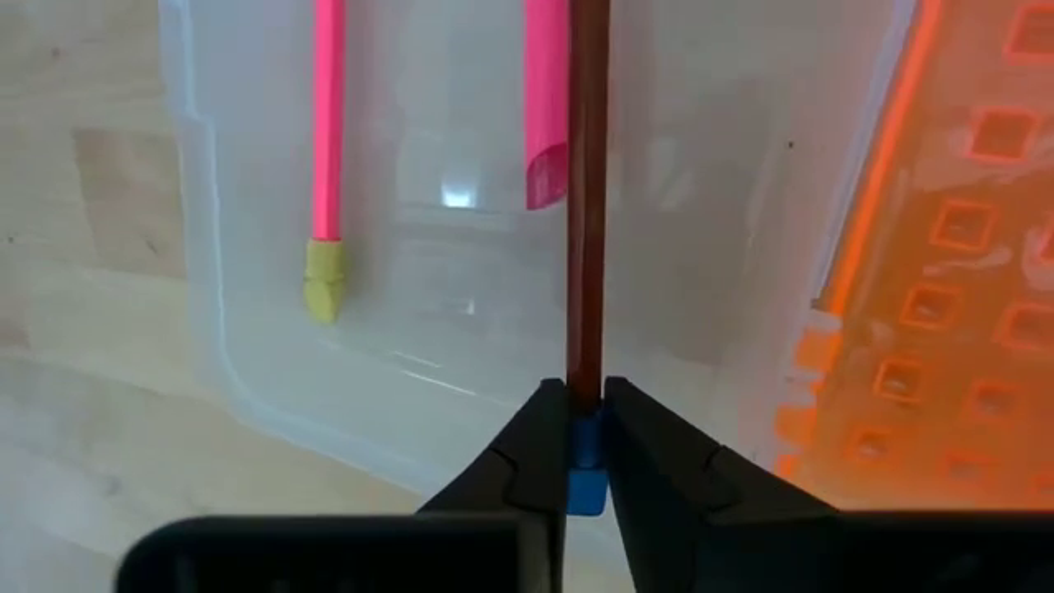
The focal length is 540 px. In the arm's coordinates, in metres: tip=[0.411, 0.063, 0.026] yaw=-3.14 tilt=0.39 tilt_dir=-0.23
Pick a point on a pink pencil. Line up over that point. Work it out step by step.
Pink pencil: at (323, 277)
Spot straight below the gripper: (609, 356)
Offset right in the image ≈ -0.080 m
Offset up in the image ≈ 0.015 m
Image right, in the arm's axes = (cos(yaw), sin(yaw)) = (cos(-3.14), sin(-3.14)) = (-1.000, -0.002)
Image up, in the arm's axes = (-sin(yaw), cos(yaw)) = (0.002, -1.000)
Move = offset right × image right + offset up × image up = -0.080 × (-1.000, -0.002) + 0.015 × (0.002, -1.000) = (0.080, -0.015) m
New position = tip + move = (0.411, 0.063) + (0.080, -0.015) = (0.491, 0.048) m
Distance to move = √(0.080² + (-0.015)²) = 0.081 m
Already lined up (within 0.02 m)? 0.081 ≥ 0.02, so no
